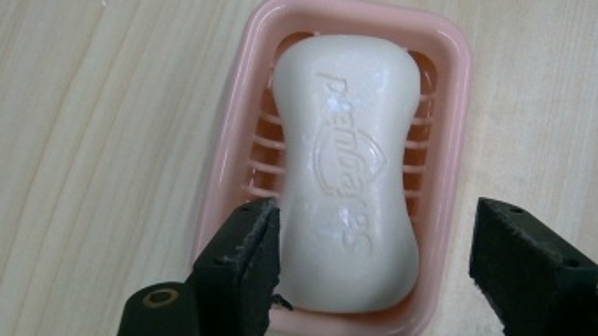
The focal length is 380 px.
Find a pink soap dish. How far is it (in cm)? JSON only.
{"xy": [294, 16], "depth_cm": 14.6}
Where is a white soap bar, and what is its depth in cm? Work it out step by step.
Location: (347, 78)
Opposite edges: (346, 36), (346, 312)
Span in pixels = 312 - 36 = 276 px
Physical span ≈ 8.9 cm
Distance from the camera = focal length * physical span / span in pixels = 380 * 8.9 / 276 = 12.3 cm
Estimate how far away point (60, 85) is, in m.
0.170
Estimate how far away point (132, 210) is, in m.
0.164
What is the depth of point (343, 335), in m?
0.126
